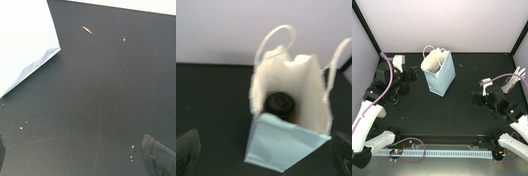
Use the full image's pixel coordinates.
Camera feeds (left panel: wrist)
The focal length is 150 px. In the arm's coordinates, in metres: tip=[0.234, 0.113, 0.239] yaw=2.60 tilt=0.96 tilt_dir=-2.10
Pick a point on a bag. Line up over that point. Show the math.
Bag: at (6, 42)
Spot straight below the gripper: (73, 163)
Error right in the image: about -0.136 m
Error up in the image: about 0.216 m
Image right, in the arm's axes = (cos(yaw), sin(yaw)) = (cos(2.60), sin(2.60)) = (-0.857, 0.516)
Image up, in the arm's axes = (-sin(yaw), cos(yaw)) = (-0.516, -0.857)
Move = error right * image right + error up * image up = -0.136 * (-0.857, 0.516) + 0.216 * (-0.516, -0.857) = (0.005, -0.255) m
New position = tip + move = (0.234, 0.113) + (0.005, -0.255) = (0.239, -0.142) m
Distance to move = sqrt(0.005^2 + (-0.255)^2) = 0.255 m
Already lined up (within 0.02 m)? 0.255 >= 0.02, so no
